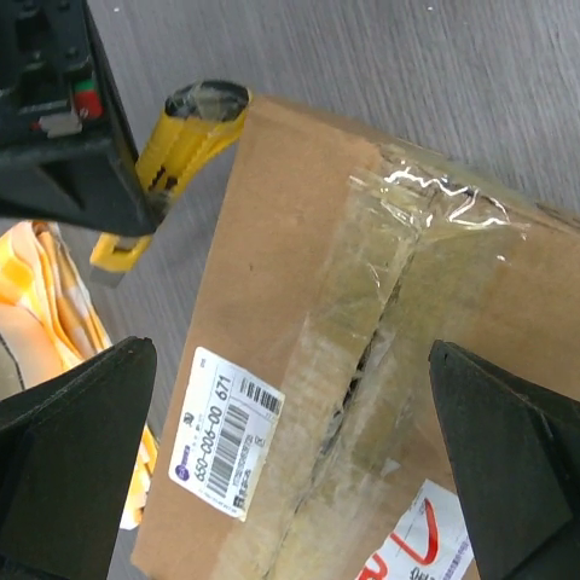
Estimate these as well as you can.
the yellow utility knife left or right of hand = left
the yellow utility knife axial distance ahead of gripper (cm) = 7.5
